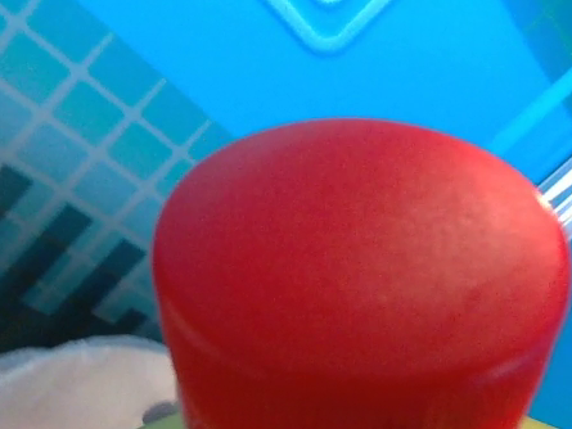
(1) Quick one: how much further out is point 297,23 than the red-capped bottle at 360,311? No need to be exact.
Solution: Around 27 centimeters
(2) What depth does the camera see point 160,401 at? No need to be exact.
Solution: Around 30 centimeters
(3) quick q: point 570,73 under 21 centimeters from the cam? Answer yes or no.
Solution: No
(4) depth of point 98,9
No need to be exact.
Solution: Around 29 centimeters
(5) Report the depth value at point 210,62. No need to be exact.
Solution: Around 32 centimeters
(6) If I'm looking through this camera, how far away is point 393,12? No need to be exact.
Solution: Around 32 centimeters
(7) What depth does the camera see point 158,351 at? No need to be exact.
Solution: Around 28 centimeters
